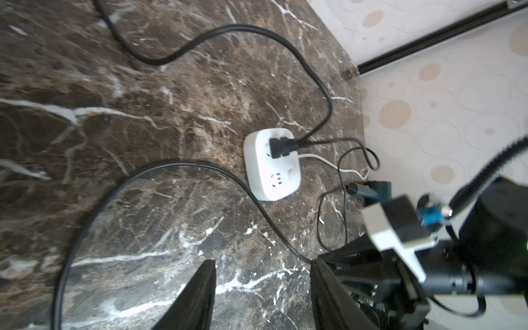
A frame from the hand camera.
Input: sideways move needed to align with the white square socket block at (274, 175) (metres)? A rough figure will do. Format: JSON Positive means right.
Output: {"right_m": 0.02}
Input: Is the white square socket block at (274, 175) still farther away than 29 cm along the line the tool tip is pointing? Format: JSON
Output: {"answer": false}
